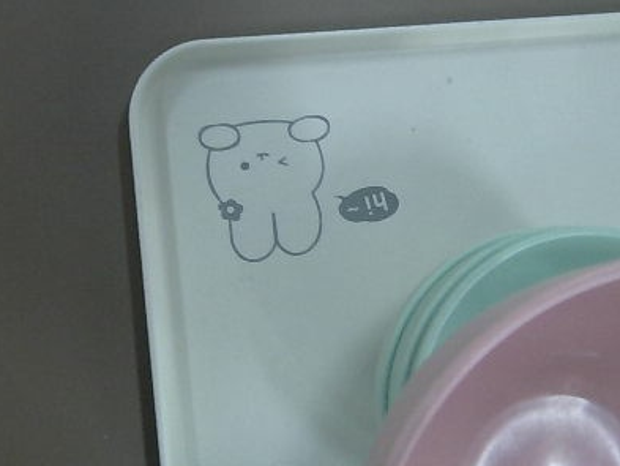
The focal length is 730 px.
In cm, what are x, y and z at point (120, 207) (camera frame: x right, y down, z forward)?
(-8.1, -1.1, 31.3)

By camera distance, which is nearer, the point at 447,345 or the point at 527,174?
the point at 447,345

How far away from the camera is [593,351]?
8.42 inches

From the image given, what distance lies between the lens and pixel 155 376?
12.18 inches

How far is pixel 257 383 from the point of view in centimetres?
32.1

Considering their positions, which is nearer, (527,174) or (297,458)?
(297,458)

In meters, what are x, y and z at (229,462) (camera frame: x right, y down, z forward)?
(-0.034, 0.097, 0.318)

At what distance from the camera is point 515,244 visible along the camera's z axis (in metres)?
0.27

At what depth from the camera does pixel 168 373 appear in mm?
312

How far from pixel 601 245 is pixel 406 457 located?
0.13 metres

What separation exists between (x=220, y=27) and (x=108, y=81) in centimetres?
5.5

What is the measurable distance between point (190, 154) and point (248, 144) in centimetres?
2.6

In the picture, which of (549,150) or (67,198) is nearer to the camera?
(67,198)

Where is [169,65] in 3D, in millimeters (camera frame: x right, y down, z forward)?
(-61, -72, 312)

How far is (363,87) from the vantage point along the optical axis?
13.21 inches

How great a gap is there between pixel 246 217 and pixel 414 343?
100 millimetres

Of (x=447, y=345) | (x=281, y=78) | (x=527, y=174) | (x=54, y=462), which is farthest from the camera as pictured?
(x=527, y=174)

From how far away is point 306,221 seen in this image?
1.077 ft

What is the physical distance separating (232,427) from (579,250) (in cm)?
15.9

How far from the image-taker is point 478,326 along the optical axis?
18.6cm

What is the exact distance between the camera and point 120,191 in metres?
0.31

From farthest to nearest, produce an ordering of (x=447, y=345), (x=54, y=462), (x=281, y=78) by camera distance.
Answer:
(x=281, y=78) > (x=54, y=462) > (x=447, y=345)

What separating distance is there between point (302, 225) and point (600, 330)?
15.0 centimetres
